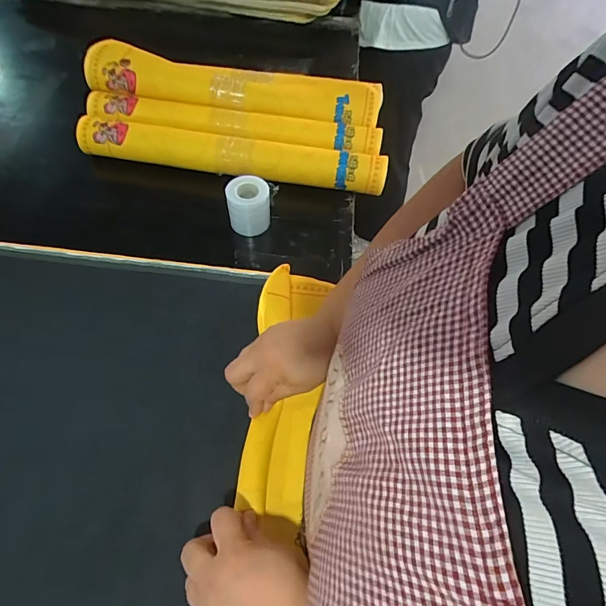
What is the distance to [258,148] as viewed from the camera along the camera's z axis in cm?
64.8

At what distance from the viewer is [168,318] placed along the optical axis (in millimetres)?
529

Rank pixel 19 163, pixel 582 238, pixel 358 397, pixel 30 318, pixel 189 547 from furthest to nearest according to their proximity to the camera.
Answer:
pixel 19 163
pixel 30 318
pixel 189 547
pixel 358 397
pixel 582 238

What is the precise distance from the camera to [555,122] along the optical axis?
0.611 feet

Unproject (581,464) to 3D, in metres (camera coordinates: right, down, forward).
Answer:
(0.091, 0.053, 0.128)

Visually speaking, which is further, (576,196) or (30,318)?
(30,318)

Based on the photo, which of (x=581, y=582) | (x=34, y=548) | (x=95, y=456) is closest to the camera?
(x=581, y=582)

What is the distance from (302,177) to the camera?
650 mm

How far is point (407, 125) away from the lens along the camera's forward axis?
1228mm

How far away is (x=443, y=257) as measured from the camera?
221 millimetres

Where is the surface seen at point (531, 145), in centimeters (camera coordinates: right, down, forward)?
(11.3, -7.7, 19.3)

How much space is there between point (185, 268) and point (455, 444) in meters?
0.462

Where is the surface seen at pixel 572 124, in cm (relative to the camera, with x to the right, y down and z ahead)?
(12.5, -8.3, 18.1)

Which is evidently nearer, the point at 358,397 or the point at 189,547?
the point at 358,397

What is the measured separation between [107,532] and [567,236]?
454 mm

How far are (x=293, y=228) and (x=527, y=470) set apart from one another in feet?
1.706

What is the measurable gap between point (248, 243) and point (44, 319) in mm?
295

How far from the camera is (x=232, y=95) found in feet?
2.317

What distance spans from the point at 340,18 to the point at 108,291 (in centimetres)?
90.6

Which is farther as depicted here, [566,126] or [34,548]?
[34,548]

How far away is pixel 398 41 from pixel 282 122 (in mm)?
546

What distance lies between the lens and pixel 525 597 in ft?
0.407

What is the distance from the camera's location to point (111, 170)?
28.23 inches
